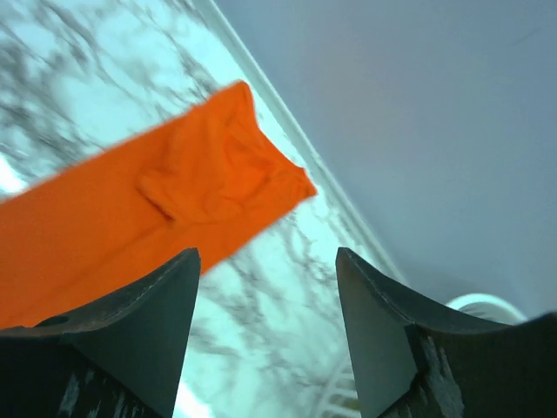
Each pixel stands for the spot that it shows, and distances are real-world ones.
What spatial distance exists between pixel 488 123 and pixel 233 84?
1.197 feet

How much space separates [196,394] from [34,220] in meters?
0.266

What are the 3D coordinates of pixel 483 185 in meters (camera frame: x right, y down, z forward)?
(0.255, -0.032, 0.427)

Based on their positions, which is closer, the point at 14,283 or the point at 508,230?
the point at 14,283

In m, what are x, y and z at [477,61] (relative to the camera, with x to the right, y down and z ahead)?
(0.207, -0.158, 0.357)

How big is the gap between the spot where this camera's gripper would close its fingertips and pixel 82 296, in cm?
30.8

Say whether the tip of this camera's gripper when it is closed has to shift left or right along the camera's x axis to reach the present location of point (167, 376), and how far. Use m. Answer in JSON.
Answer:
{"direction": "left", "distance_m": 0.030}

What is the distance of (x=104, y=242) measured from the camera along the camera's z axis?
391 millimetres

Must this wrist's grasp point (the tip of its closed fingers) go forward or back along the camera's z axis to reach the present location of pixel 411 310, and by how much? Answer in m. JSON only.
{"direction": "back", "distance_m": 0.069}

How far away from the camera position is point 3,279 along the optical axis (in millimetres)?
341

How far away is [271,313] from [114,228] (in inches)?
9.03

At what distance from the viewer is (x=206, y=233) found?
444mm

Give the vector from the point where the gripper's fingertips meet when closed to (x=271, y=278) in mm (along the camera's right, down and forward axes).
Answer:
(-8, 75, 333)

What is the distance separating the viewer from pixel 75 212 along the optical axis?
385 mm

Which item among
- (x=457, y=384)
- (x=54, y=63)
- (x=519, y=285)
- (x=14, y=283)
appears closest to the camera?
(x=457, y=384)

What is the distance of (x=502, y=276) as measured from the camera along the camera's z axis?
19.01 inches

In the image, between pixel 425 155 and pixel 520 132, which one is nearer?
pixel 520 132

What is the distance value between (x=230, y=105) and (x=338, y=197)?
0.231m

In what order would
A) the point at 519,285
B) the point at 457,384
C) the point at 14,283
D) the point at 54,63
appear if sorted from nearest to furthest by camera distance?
the point at 457,384 < the point at 14,283 < the point at 54,63 < the point at 519,285

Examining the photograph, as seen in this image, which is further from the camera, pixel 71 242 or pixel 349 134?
pixel 349 134

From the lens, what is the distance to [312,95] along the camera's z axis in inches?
21.22

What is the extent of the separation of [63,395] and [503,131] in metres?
0.444

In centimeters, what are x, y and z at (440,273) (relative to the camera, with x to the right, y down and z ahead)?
(26.4, 10.2, 56.0)

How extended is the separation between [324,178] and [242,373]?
0.324 m

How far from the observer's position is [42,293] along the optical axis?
1.153 ft

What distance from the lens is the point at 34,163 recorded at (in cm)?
38.5

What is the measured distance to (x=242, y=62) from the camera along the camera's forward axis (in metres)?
0.564
